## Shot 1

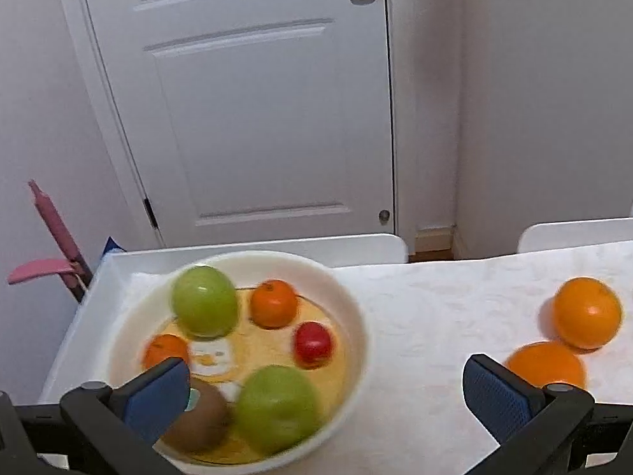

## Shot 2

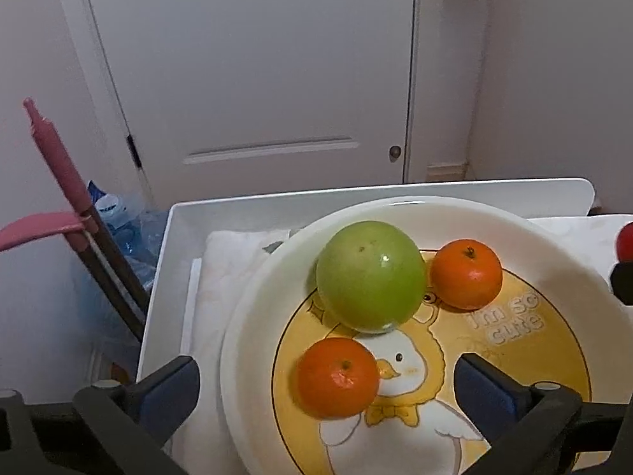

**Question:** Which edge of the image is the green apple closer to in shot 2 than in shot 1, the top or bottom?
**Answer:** top

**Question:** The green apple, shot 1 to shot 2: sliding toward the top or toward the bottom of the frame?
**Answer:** toward the top

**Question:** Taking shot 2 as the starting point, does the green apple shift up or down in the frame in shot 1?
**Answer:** down

